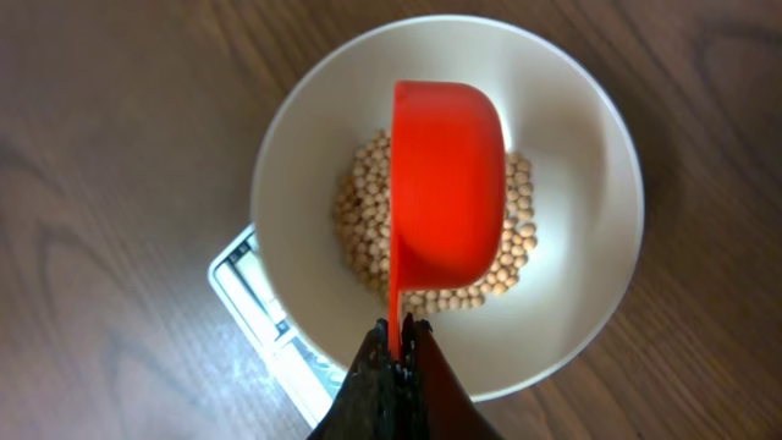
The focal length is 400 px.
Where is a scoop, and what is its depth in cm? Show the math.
Pixel: (446, 132)
Edge pixels: (391, 220), (501, 222)
Span in pixels = √((501 - 391)² + (222 - 220)²) = 110 px
True span ≈ 2.8 cm
Distance = focal length · true span / span in pixels = 400 · 2.8 / 110 = 10.2 cm
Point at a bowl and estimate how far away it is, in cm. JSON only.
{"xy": [506, 341], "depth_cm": 18.9}
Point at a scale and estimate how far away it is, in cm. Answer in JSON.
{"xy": [310, 378], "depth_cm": 26.1}
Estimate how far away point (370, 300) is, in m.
0.226
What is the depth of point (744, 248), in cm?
23.7
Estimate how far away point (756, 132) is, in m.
0.239
